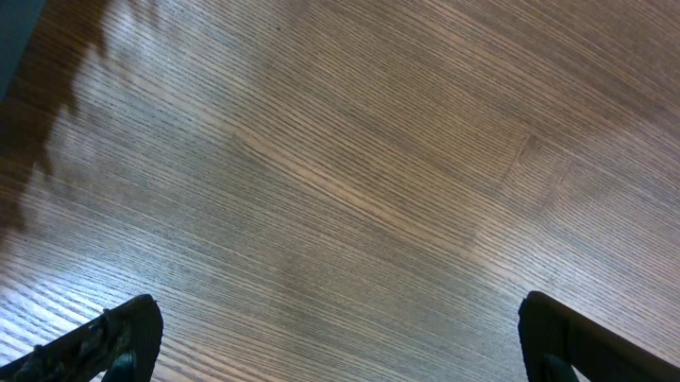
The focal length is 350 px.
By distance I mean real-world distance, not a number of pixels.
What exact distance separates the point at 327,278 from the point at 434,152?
10.5 cm

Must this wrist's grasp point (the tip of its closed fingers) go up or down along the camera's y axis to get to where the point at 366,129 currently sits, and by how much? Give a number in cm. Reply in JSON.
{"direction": "up", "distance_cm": 7.2}

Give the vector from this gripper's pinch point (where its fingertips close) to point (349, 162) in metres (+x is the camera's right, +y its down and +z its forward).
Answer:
(0.006, -0.052, 0.119)

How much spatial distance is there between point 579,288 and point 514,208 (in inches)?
3.11

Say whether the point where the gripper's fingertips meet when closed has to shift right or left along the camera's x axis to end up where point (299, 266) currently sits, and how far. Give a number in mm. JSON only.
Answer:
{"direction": "left", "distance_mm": 25}

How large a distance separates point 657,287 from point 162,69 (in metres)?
0.368

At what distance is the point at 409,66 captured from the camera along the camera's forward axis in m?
0.214

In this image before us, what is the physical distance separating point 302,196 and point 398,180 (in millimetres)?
62

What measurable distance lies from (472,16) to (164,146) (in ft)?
0.673

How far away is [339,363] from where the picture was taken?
22.6cm

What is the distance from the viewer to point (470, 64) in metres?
0.219

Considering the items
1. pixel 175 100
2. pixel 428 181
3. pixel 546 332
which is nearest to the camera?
pixel 546 332

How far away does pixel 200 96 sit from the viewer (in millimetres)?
200

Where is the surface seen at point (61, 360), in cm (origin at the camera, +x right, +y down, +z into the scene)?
(-5.4, 3.2, 6.6)

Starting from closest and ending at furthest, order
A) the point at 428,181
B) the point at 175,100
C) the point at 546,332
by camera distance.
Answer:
the point at 546,332 < the point at 175,100 < the point at 428,181

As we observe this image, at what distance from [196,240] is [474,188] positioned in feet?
0.587

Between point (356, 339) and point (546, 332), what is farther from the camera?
point (356, 339)

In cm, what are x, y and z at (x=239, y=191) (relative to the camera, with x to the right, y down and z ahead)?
(-6.1, 0.0, 20.7)

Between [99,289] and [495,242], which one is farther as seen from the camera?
[495,242]

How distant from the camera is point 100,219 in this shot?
19.9cm

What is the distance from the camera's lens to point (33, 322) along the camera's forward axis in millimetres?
200

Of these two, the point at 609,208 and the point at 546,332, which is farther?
the point at 609,208

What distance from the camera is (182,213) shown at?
20.4 centimetres

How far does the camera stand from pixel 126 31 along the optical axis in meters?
0.192

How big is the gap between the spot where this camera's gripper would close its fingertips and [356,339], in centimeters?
14.5

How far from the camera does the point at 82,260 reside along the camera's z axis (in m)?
0.200

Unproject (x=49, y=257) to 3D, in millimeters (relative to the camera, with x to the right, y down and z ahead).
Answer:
(-169, 38, 197)
